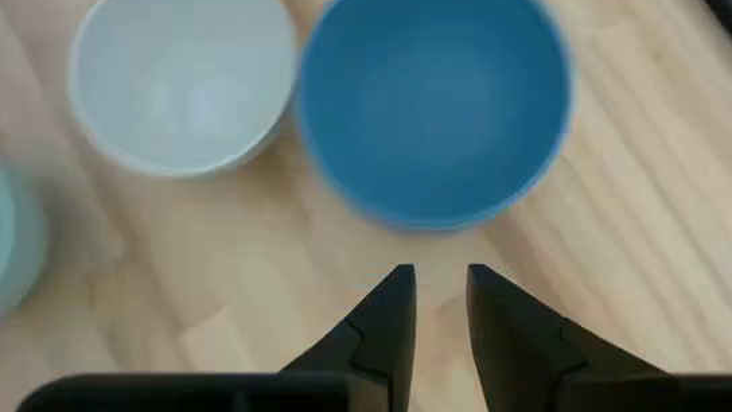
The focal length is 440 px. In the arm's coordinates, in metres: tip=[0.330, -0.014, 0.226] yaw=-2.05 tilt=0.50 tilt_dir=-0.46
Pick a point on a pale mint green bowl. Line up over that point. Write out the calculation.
Pale mint green bowl: pixel (12, 222)
Spot straight below the gripper: (422, 274)
Offset right in the picture ≈ -0.259 m
Offset up in the picture ≈ 0.030 m
Picture right, in the arm's axes = (cos(yaw), sin(yaw)) = (cos(-2.05), sin(-2.05)) = (-0.461, -0.887)
Picture up, in the arm's axes = (-sin(yaw), cos(yaw)) = (0.887, -0.461)
Move = offset right × picture right + offset up × picture up = -0.259 × (-0.461, -0.887) + 0.030 × (0.887, -0.461) = (0.146, 0.216) m
Goal = tip + move = (0.330, -0.014) + (0.146, 0.216) = (0.476, 0.202) m
Length of the move = √(0.146² + 0.216²) = 0.261 m
Lined up before moving (within 0.02 m)? 0.261 ≥ 0.02, so no
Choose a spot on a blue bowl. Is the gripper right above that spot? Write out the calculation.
Blue bowl: pixel (433, 93)
Spot straight below the gripper: (422, 274)
Offset right in the picture ≈ 0.005 m
Offset up in the picture ≈ 0.115 m
Picture right, in the arm's axes = (cos(yaw), sin(yaw)) = (cos(-2.05), sin(-2.05)) = (-0.461, -0.887)
Picture up, in the arm's axes = (-sin(yaw), cos(yaw)) = (0.887, -0.461)
Move = offset right × picture right + offset up × picture up = 0.005 × (-0.461, -0.887) + 0.115 × (0.887, -0.461) = (0.100, -0.057) m
Goal = tip + move = (0.330, -0.014) + (0.100, -0.057) = (0.430, -0.071) m
Length of the move = √(0.100² + (-0.057)²) = 0.115 m
Lined up (within 0.02 m)? 0.115 ≥ 0.02, so no
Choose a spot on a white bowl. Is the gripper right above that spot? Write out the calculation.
White bowl: pixel (183, 67)
Spot straight below the gripper: (422, 274)
Offset right in the picture ≈ -0.188 m
Offset up in the picture ≈ 0.158 m
Picture right, in the arm's axes = (cos(yaw), sin(yaw)) = (cos(-2.05), sin(-2.05)) = (-0.461, -0.887)
Picture up, in the arm's axes = (-sin(yaw), cos(yaw)) = (0.887, -0.461)
Move = offset right × picture right + offset up × picture up = -0.188 × (-0.461, -0.887) + 0.158 × (0.887, -0.461) = (0.227, 0.094) m
Goal = tip + move = (0.330, -0.014) + (0.227, 0.094) = (0.557, 0.080) m
Length of the move = √(0.227² + 0.094²) = 0.246 m
Lined up (within 0.02 m)? 0.246 ≥ 0.02, so no
